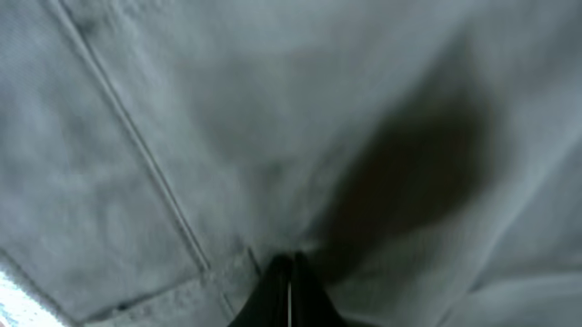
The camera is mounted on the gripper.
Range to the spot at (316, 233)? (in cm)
approx. 9.8 centimeters
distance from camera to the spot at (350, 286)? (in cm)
approx. 11.2 centimeters
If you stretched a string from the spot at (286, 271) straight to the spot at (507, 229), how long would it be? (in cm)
approx. 10.3 centimeters
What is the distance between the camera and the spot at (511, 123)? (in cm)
approx. 10.0 centimeters
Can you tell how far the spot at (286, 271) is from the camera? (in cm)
approx. 8.6 centimeters
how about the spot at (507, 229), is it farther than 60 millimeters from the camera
yes
